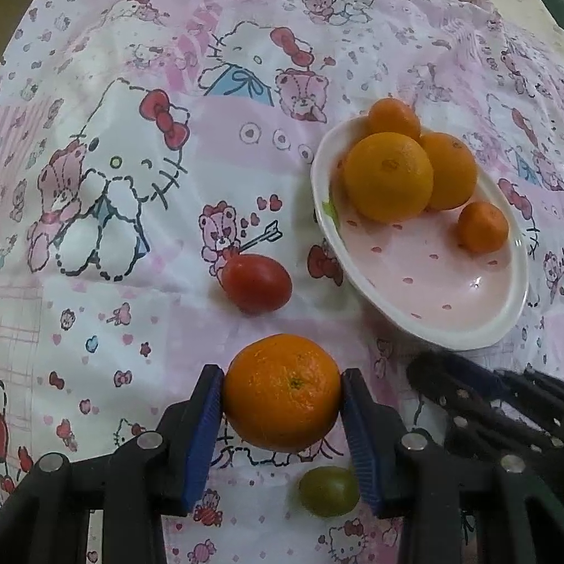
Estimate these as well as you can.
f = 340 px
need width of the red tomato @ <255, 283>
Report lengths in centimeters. 3.8 cm
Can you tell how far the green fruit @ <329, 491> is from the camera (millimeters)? 152 mm
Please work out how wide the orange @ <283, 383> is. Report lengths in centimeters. 4.0 cm
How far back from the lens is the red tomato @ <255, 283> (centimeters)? 17.5 cm
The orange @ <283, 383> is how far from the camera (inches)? 4.2 in
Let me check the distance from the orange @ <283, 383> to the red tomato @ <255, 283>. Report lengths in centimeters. 7.8 cm
